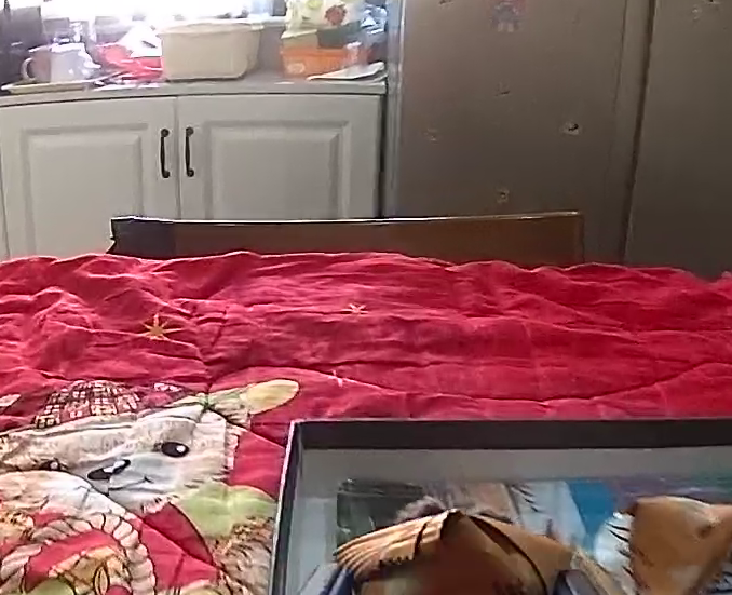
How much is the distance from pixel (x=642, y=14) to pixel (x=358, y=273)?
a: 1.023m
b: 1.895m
a

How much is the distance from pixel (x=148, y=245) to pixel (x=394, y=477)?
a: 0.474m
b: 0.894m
a

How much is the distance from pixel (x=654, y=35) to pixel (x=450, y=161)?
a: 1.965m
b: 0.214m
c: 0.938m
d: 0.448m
d

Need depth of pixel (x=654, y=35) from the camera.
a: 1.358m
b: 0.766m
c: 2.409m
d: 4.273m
a

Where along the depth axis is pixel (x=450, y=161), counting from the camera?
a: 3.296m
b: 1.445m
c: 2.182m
b

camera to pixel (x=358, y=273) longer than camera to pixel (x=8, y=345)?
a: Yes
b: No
a

